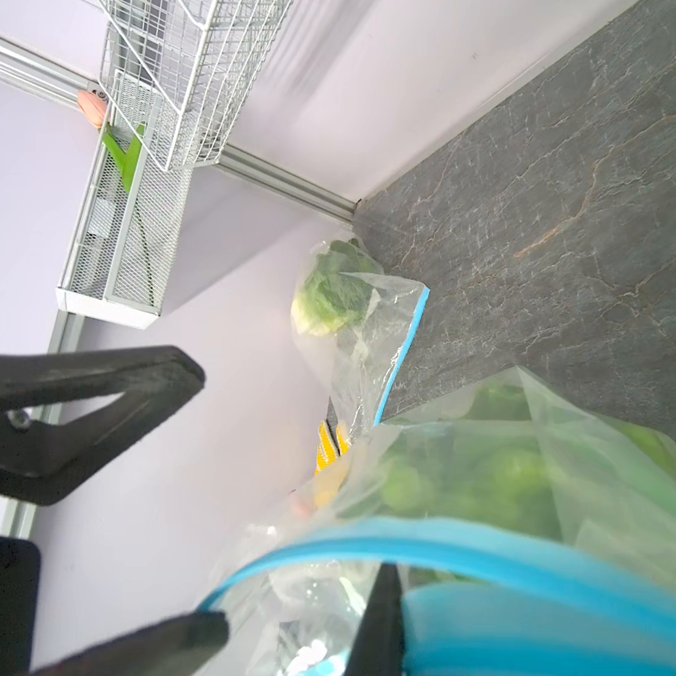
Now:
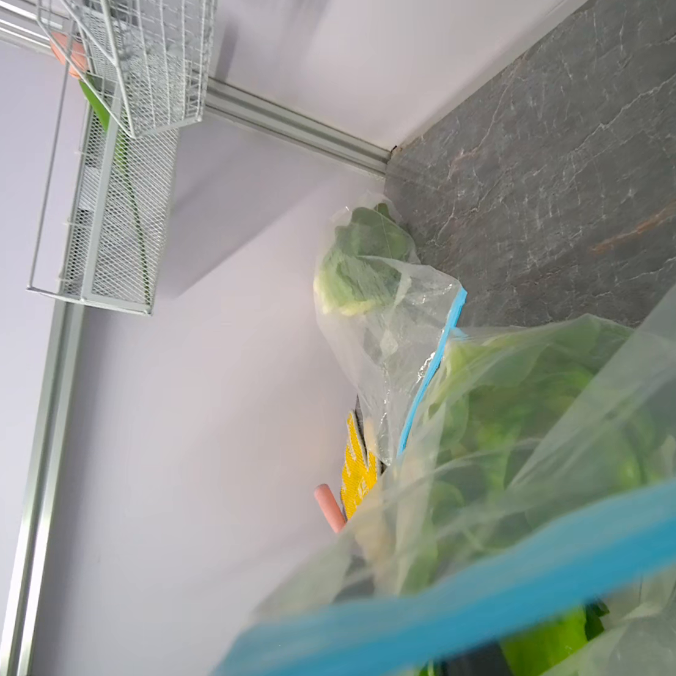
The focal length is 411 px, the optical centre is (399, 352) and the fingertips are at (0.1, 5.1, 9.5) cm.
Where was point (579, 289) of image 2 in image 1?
[508, 283]
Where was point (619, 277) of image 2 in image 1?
[534, 271]
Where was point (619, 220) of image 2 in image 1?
[531, 235]
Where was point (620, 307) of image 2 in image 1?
[535, 291]
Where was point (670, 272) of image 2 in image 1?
[564, 263]
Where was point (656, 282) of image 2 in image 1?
[556, 271]
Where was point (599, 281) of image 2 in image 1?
[521, 276]
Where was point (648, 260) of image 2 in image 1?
[550, 258]
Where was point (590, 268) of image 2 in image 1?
[515, 269]
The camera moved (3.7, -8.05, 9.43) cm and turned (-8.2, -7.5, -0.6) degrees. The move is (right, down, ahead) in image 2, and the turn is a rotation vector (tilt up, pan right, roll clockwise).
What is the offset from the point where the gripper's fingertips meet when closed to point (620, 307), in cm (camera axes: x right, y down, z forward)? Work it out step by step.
Same point in image 1: (535, 291)
Lens distortion: small
Without the rotation = (535, 291) rotated by (8.2, 7.5, 0.6) degrees = (605, 226)
Parallax in y = 226 - 307 = -81 px
Pixels from centre = 226 - 352 = -126 px
Depth = (focal length × move down - pixels from centre × move ahead) / parallax = (411 × (-8.05) - (-126) × 9.43) / (-81) = (-3308.55 - (-1188.18)) / (-81) = -2120.37 / (-81) = 26.2 cm
Right of the camera ≈ 14.0 cm
Down from the camera ≈ -2.7 cm
From the fingertips = (right, down, depth) - fingertips = (14.0, -2.7, 26.2) - (0.1, 5.1, 9.5) = (13.9, -7.8, 16.7) cm
Between the fingers? no
